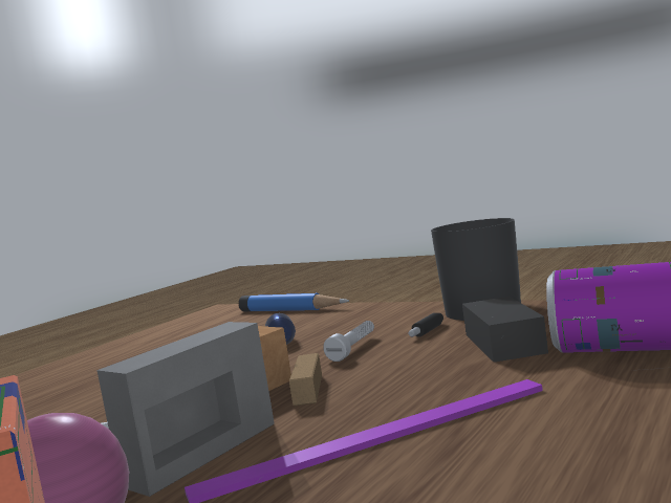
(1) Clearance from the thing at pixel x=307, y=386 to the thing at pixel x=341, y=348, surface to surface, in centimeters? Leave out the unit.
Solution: 3.0
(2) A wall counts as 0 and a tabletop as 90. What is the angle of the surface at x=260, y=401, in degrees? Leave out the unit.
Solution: 0
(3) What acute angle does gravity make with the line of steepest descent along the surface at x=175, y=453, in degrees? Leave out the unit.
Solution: 88
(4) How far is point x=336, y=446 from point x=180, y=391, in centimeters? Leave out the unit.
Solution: 8.1
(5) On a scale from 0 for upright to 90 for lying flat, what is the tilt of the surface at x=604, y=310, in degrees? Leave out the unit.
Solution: 12
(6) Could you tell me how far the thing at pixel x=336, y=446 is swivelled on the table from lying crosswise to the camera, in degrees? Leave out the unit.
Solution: 22
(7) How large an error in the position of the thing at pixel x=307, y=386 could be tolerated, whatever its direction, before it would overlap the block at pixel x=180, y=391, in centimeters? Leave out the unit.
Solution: 2.5
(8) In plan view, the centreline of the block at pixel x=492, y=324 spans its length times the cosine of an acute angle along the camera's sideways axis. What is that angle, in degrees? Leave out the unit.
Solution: 88
